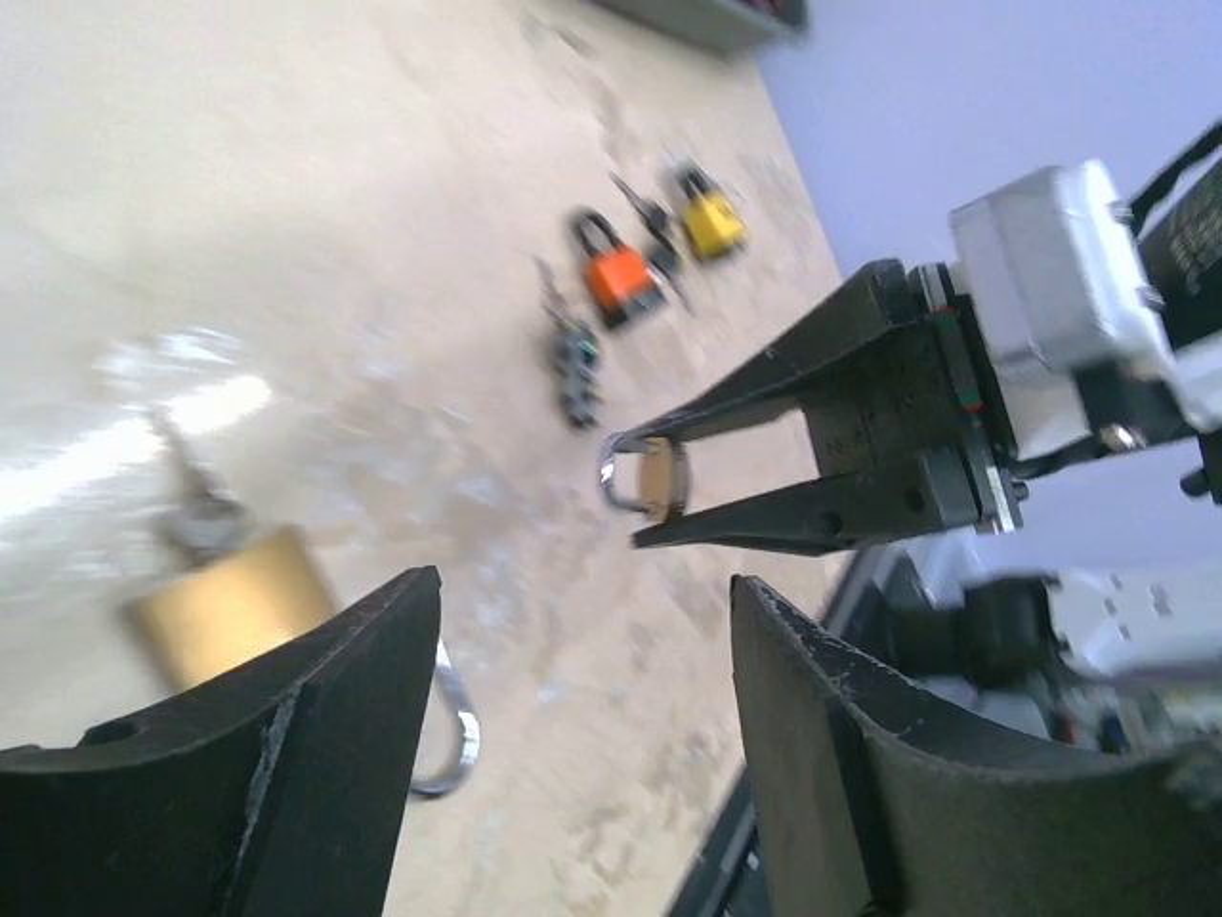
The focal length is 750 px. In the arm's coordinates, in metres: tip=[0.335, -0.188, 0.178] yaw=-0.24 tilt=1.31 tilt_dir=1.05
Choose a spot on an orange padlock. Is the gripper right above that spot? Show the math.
Orange padlock: pixel (625, 291)
Spot straight below the gripper: (244, 648)
Gap right in the image: about 0.170 m
Gap up in the image: about 0.214 m
Image right, in the arm's axes = (cos(yaw), sin(yaw)) = (cos(-0.24), sin(-0.24)) = (0.971, -0.238)
Image up, in the arm's axes = (-sin(yaw), cos(yaw)) = (0.238, 0.971)
Move = gap right * image right + gap up * image up = 0.170 * (0.971, -0.238) + 0.214 * (0.238, 0.971) = (0.216, 0.167) m
New position = tip + move = (0.335, -0.188) + (0.216, 0.167) = (0.551, -0.021) m
Length of the move = sqrt(0.216^2 + 0.167^2) = 0.273 m
Lined up (within 0.02 m)? 0.273 >= 0.02, so no
